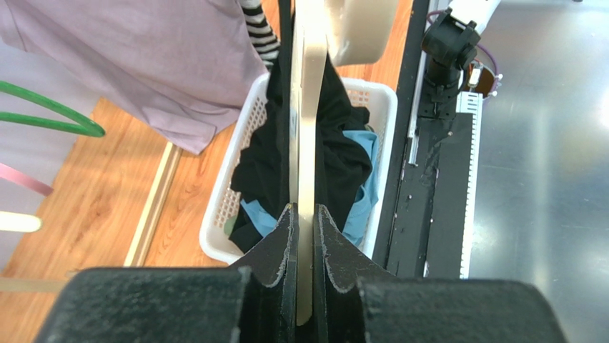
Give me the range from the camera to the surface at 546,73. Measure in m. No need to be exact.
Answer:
About 0.61 metres
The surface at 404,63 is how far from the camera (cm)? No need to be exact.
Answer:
About 67 centimetres
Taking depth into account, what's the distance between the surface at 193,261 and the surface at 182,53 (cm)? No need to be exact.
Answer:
About 37 centimetres
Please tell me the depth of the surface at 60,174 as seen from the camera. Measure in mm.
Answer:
About 693 millimetres
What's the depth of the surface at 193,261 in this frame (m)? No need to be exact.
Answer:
About 0.57 metres
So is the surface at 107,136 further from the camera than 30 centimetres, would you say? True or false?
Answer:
True
